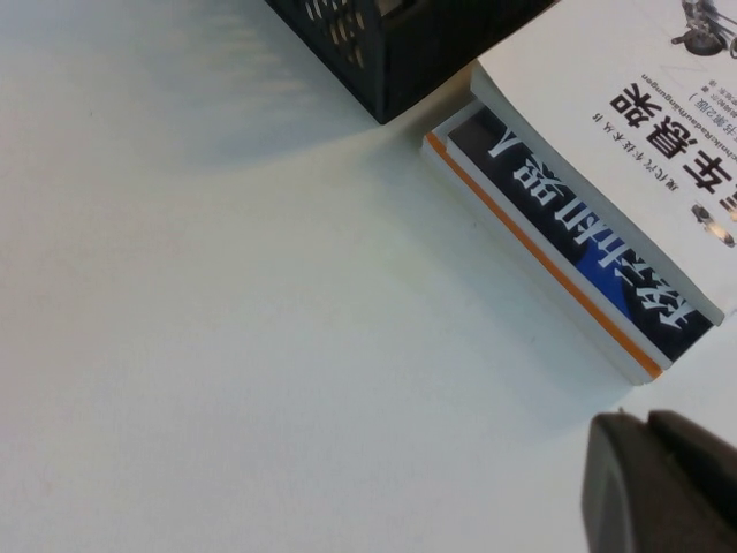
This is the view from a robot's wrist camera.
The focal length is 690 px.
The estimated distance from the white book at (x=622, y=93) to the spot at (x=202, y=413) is 295 mm.
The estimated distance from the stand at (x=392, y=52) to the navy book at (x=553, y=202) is 123 mm.
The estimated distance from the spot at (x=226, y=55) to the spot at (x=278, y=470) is 283 mm.
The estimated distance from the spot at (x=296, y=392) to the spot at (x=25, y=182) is 232 mm.
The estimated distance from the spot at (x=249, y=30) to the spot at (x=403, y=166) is 153 mm.
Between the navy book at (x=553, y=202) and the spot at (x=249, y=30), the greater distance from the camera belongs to the spot at (x=249, y=30).
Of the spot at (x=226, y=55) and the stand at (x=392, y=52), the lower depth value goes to the stand at (x=392, y=52).
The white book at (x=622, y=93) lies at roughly 383 mm from the camera.
